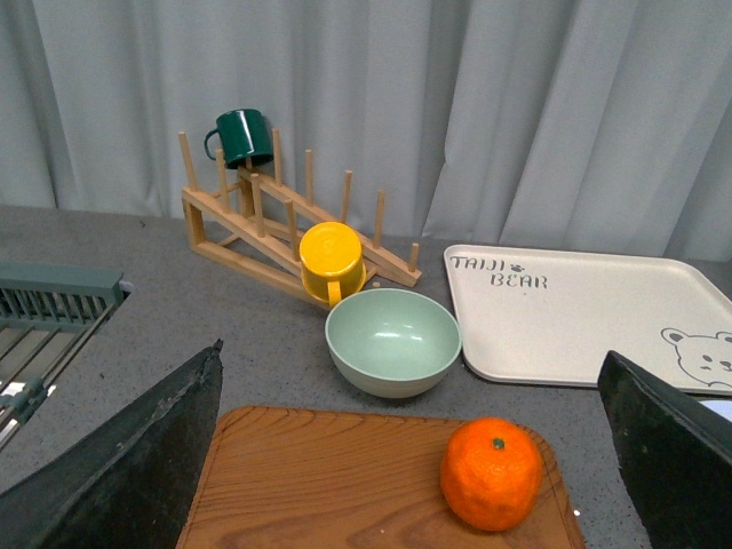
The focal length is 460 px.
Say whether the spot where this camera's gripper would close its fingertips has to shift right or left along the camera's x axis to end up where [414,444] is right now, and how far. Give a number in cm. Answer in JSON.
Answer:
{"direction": "right", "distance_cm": 3.3}

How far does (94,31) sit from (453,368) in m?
0.637

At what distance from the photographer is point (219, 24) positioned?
60.1cm

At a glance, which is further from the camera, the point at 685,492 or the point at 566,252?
the point at 566,252

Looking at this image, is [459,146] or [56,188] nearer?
[459,146]

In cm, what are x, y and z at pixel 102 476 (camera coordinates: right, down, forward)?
(-3.7, 2.7, 6.3)

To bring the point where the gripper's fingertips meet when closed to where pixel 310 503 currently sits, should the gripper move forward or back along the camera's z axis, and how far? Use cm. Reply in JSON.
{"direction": "forward", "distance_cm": 25.3}

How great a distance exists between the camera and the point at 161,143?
699 millimetres

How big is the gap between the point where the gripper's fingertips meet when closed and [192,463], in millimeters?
49

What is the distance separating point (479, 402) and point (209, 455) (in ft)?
0.865

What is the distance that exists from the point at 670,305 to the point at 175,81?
76.9 centimetres

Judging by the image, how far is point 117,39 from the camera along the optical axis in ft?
2.022

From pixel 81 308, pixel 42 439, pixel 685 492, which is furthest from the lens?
pixel 81 308

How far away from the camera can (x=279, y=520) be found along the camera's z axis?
34.2 cm

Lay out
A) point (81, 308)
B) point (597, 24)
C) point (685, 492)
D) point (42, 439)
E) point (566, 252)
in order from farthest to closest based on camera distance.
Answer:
point (566, 252) → point (81, 308) → point (597, 24) → point (42, 439) → point (685, 492)

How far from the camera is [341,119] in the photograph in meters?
0.654

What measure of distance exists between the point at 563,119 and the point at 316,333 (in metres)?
0.441

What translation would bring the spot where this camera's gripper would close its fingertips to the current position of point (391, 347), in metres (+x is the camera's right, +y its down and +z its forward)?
(0.019, 0.055, 0.410)

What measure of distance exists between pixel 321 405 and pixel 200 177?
17.88 inches

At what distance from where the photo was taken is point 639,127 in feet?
2.077

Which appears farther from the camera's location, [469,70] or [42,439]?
[469,70]

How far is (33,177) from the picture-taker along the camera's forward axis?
0.733m

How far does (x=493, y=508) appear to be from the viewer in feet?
1.028

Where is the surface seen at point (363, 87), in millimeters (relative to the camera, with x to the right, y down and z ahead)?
(-3, -268, 629)

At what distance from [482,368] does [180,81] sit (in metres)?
0.562

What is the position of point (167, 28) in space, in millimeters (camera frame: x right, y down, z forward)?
(-265, -339, 604)

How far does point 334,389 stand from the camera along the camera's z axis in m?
0.469
